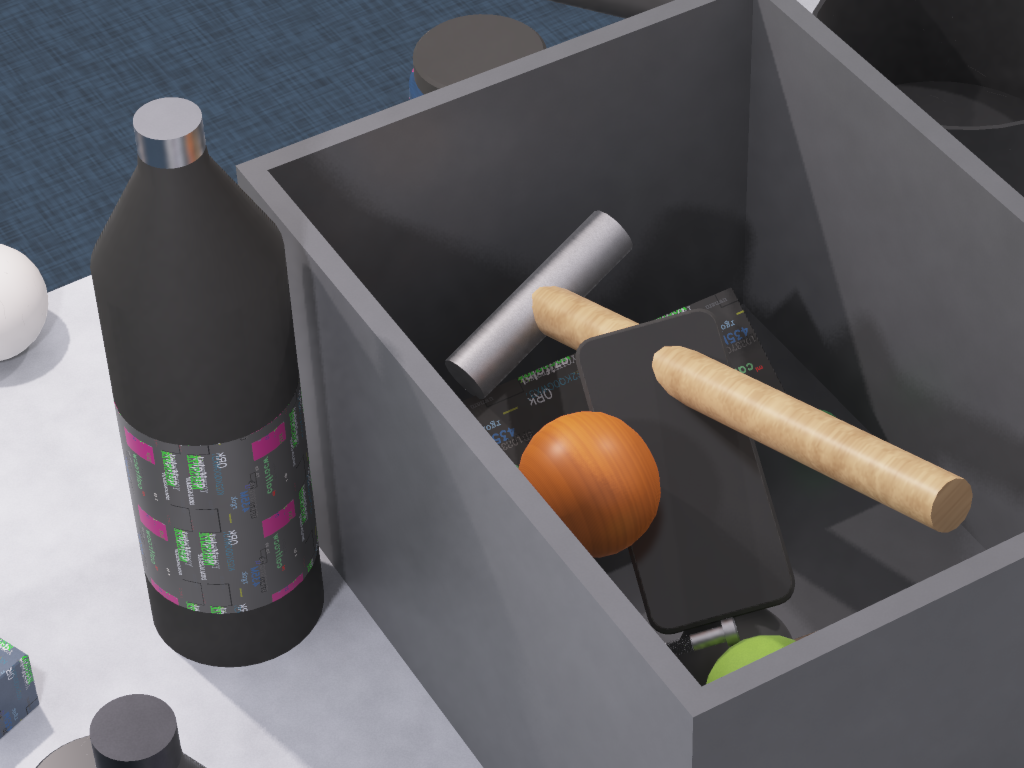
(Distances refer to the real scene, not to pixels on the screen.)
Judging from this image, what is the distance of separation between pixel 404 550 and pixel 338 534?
95 mm

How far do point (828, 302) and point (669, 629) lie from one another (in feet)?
0.878

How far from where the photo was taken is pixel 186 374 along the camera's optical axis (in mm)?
1255

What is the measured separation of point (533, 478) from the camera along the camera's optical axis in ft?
4.108

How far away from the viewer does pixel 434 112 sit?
4.468 feet

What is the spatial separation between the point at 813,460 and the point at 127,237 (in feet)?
1.045

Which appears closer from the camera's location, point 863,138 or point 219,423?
point 219,423

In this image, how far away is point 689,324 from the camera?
51.88 inches

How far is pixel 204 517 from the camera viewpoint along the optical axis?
131.8cm

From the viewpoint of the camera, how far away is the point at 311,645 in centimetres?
140.1

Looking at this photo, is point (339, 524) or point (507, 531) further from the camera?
point (339, 524)

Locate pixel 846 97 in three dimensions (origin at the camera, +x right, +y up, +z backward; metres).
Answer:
(0.166, 0.142, -1.383)

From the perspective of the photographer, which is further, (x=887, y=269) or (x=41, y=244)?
(x=41, y=244)

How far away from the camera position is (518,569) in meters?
1.190

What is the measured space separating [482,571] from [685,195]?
0.336m

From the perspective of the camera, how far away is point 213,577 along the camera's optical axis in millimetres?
1347

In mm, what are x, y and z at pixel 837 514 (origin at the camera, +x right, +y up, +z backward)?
(169, -68, -1452)
